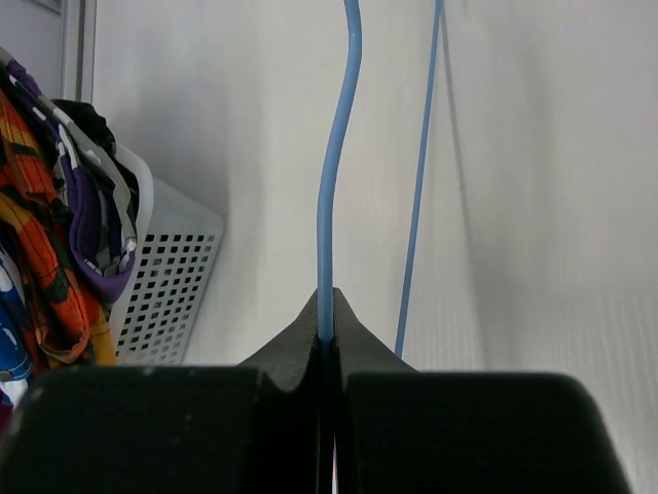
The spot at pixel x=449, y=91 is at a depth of 262 millimeters.
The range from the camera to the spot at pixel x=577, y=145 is 213 millimeters.
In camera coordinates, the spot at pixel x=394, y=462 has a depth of 30 millimeters.
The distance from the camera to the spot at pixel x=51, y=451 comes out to 30 millimeters.
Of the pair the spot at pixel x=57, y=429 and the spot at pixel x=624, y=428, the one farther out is the spot at pixel x=624, y=428.
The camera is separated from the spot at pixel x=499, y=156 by 238 millimeters.
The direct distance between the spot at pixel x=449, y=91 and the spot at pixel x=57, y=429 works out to 276 millimeters.
